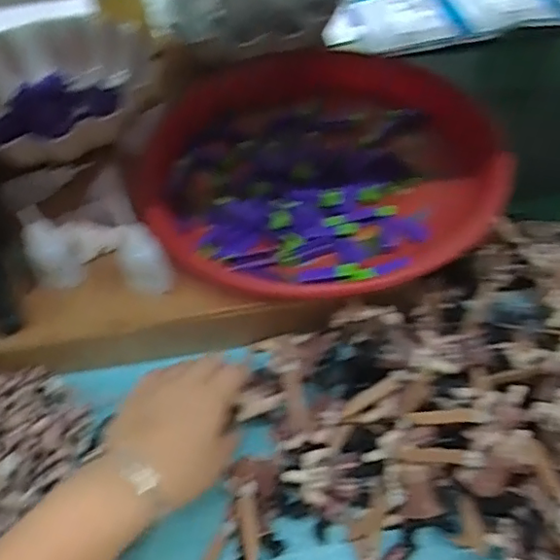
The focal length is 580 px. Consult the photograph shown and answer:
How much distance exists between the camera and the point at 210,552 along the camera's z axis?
400 millimetres

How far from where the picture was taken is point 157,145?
0.55 metres

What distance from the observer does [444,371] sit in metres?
0.40

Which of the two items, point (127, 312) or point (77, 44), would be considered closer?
point (127, 312)

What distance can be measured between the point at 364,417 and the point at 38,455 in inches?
9.47

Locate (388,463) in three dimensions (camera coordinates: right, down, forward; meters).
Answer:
(0.073, 0.124, 0.393)

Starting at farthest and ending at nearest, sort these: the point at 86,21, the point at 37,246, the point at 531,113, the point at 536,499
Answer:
1. the point at 531,113
2. the point at 86,21
3. the point at 37,246
4. the point at 536,499

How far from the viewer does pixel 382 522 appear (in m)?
0.39

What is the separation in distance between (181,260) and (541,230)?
31.9 centimetres

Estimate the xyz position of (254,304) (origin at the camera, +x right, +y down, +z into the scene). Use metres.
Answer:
(-0.021, 0.020, 0.462)

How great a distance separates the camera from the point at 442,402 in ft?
1.30

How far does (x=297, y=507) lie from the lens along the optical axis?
41.1 centimetres

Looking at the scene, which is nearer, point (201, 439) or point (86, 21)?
point (201, 439)

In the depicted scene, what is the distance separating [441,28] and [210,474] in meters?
0.66

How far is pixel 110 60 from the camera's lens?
0.66 m

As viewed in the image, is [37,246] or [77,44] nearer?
[37,246]

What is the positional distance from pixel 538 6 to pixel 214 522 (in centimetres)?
75.0

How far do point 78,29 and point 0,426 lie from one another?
451 mm

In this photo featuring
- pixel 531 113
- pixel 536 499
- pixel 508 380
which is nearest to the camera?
pixel 536 499

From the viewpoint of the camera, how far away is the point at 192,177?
541mm

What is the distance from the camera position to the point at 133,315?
478 mm

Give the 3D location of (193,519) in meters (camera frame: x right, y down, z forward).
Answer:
(-0.061, 0.171, 0.414)

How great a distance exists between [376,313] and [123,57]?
40.7 centimetres
